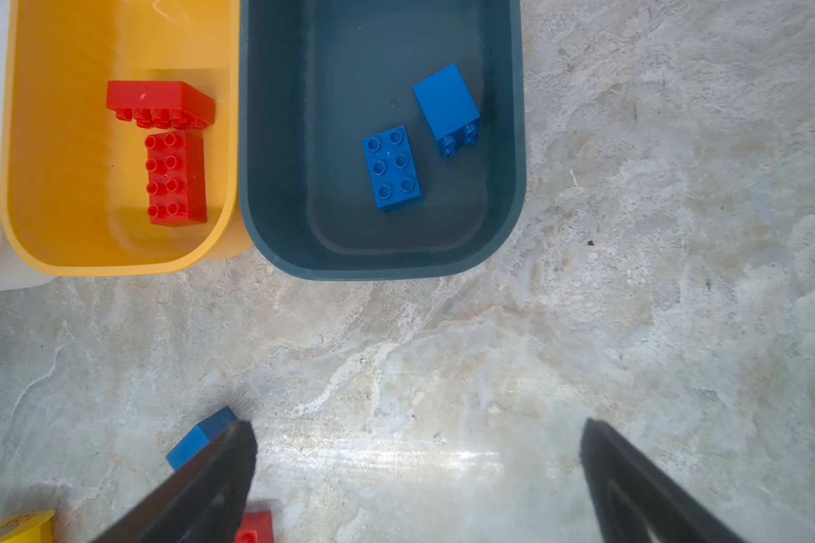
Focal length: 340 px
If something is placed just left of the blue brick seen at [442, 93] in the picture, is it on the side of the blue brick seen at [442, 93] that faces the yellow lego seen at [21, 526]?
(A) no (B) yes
B

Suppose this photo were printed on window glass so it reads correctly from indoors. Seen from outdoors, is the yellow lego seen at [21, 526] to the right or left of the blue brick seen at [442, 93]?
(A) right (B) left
A

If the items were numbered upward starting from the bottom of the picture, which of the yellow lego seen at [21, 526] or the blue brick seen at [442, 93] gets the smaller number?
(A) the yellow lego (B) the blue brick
A

